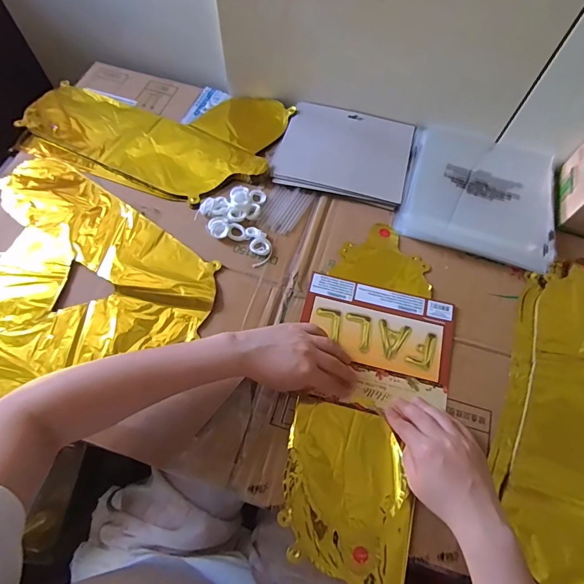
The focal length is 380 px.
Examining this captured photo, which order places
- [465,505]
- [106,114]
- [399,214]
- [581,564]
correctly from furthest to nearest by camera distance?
1. [106,114]
2. [399,214]
3. [581,564]
4. [465,505]

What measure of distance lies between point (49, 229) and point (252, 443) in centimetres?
42.1

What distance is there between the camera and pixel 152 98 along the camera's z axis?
672 millimetres

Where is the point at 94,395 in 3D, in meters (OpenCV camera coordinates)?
(-0.179, 0.093, 0.346)

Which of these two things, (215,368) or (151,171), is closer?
(215,368)

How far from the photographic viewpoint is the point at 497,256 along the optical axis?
1.788 feet

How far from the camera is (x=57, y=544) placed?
0.760m

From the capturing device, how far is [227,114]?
67.7 centimetres

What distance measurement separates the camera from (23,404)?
33.0 cm

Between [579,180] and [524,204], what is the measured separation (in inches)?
2.91

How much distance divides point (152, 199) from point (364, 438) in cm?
43.7

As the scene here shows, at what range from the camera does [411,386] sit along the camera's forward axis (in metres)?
0.464

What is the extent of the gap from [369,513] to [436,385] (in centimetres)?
16.4

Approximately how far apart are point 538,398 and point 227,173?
0.516 meters

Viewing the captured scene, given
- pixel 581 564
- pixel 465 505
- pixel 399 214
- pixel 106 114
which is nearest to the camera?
pixel 465 505

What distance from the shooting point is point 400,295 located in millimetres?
514

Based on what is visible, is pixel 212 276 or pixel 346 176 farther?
pixel 346 176

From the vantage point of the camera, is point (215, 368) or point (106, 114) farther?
point (106, 114)

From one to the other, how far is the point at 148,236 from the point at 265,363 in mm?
259

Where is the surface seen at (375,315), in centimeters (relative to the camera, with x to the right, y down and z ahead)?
(10.9, 3.1, 50.0)

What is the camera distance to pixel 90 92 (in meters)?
0.645

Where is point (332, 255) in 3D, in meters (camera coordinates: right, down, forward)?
(0.057, -0.052, 0.534)

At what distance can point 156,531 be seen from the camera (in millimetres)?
496
